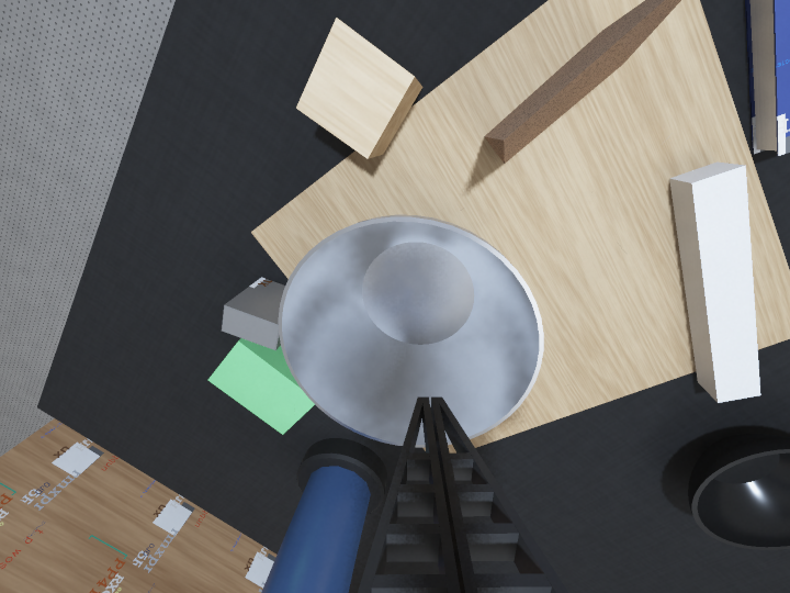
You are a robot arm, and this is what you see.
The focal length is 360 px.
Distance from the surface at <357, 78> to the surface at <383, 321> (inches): 6.6 inches
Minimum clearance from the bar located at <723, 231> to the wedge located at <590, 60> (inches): 2.8 inches
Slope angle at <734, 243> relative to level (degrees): 0 deg
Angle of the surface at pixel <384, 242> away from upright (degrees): 33 deg
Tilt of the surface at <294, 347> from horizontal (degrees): 81 deg
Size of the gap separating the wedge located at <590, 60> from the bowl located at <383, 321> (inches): 1.5 inches
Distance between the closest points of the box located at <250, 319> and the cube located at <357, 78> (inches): 4.8 inches
